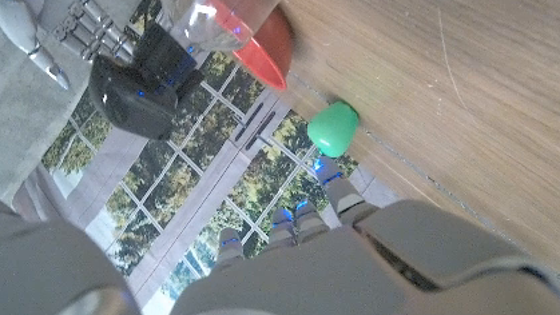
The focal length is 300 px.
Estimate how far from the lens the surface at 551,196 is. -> approximately 0.271 meters
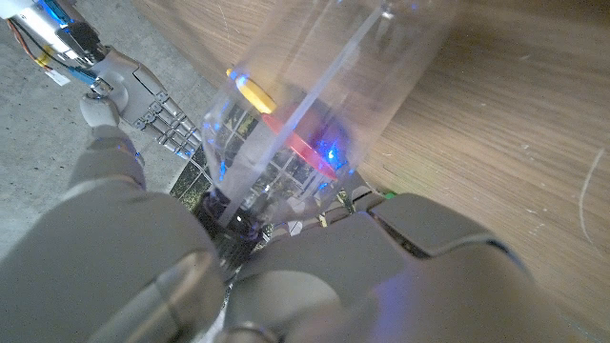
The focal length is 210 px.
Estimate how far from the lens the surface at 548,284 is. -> approximately 0.238 meters
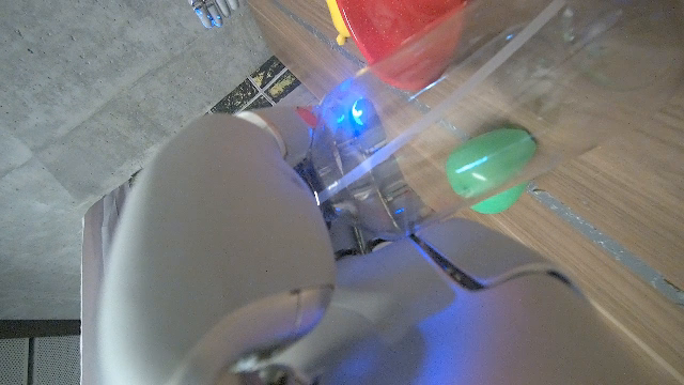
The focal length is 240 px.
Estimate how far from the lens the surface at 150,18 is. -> approximately 0.698 meters
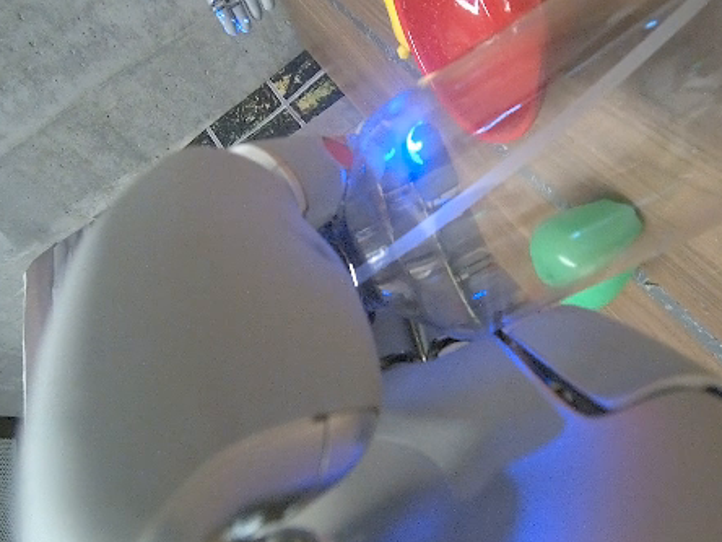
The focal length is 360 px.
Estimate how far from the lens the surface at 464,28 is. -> approximately 0.282 meters
